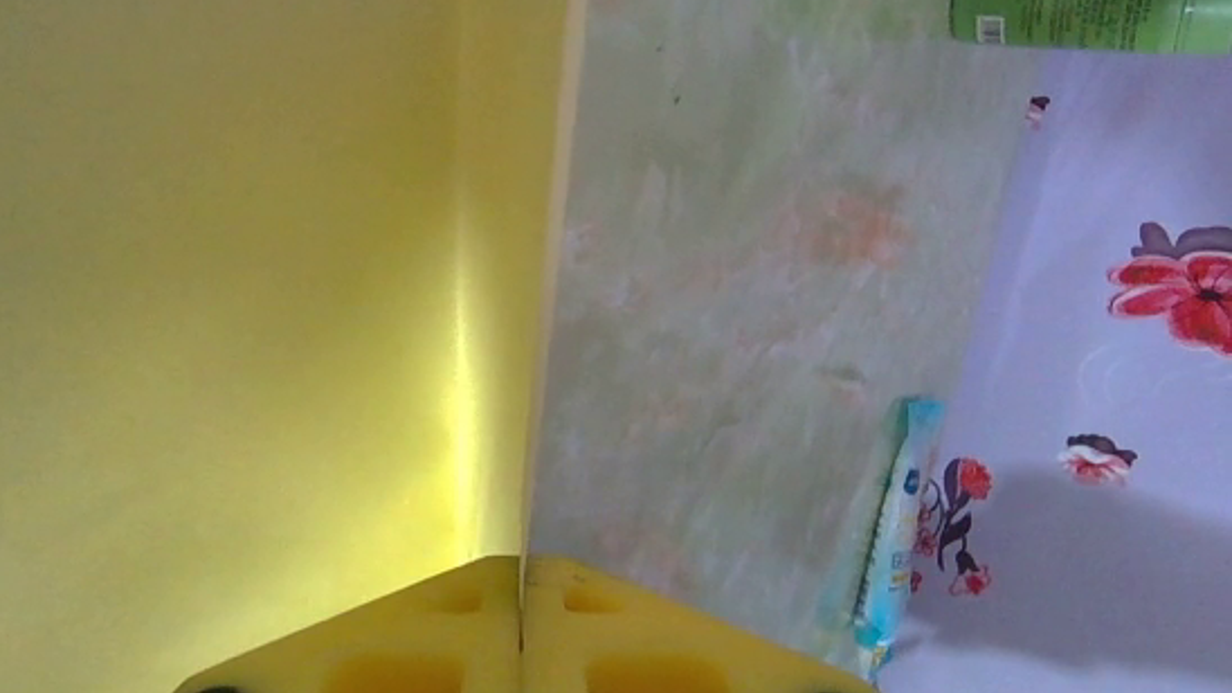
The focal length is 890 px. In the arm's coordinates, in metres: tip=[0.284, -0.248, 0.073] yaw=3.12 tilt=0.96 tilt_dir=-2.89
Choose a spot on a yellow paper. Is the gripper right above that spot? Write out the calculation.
Yellow paper: pixel (185, 219)
Where the gripper would land: (196, 400)
Error right in the image: about 0.001 m
Error up in the image: about 0.027 m
Image right, in the arm's axes = (cos(yaw), sin(yaw)) = (cos(3.12), sin(3.12)) = (-1.000, 0.022)
Image up, in the arm's axes = (-sin(yaw), cos(yaw)) = (-0.022, -1.000)
Move = error right * image right + error up * image up = 0.001 * (-1.000, 0.022) + 0.027 * (-0.022, -1.000) = (-0.002, -0.027) m
Goal = tip + move = (0.284, -0.248) + (-0.002, -0.027) = (0.282, -0.275) m
Distance to move = sqrt((-0.002)^2 + (-0.027)^2) = 0.027 m
Lined up (within 0.02 m)? 0.027 >= 0.02, so no
